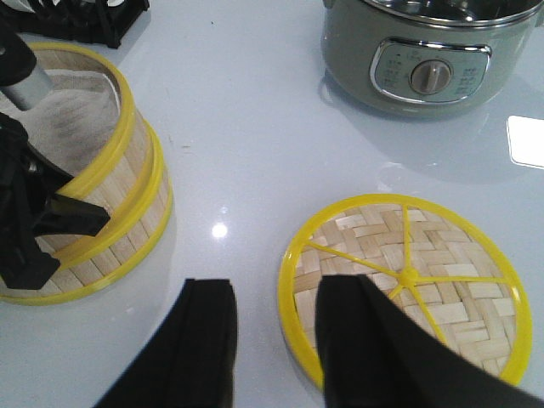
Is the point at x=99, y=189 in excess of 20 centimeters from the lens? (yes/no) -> Yes.
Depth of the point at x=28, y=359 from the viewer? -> About 36.1 centimeters.
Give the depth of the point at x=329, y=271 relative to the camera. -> About 38.0 centimeters.
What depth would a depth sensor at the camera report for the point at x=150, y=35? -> About 64.1 centimeters.
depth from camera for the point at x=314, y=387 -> About 34.8 centimeters.
